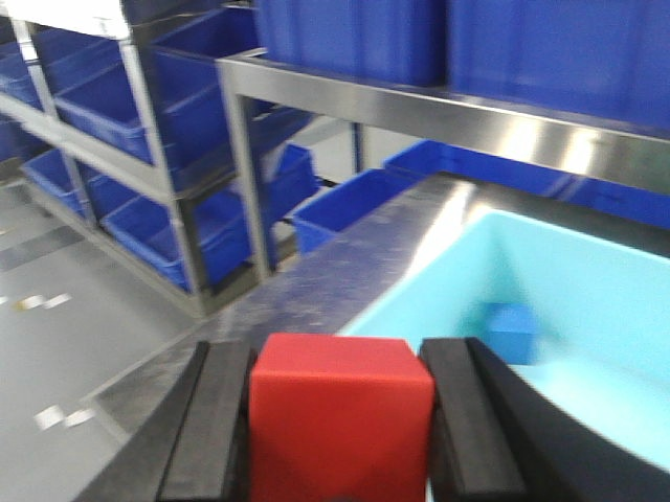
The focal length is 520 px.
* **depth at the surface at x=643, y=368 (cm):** 38
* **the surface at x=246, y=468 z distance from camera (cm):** 9
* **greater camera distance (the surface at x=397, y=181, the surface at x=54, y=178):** surface at x=54, y=178
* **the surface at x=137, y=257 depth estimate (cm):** 164
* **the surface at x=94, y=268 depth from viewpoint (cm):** 194
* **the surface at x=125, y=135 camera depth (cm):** 122
